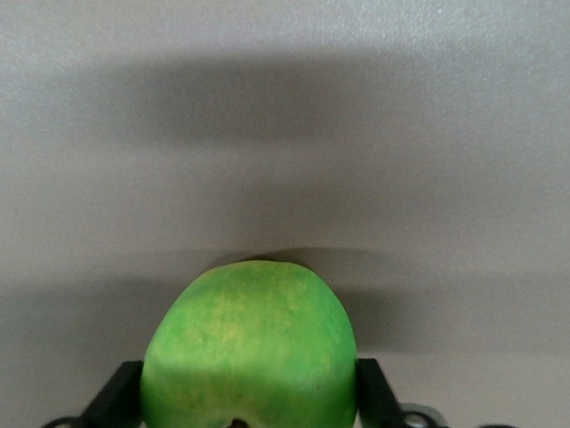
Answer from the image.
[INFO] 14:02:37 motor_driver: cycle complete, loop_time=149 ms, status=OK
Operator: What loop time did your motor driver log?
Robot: 149 ms
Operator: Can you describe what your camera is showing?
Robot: A green apple sits between two black gripper fingers at the bottom of the view, in front of a plain grey surface with soft shadows.
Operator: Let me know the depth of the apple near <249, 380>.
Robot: 11.8 cm
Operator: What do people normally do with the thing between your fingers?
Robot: It looks like an apple, which people normally eat.
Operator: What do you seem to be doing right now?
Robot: I seem to be gripping or picking up a green apple.
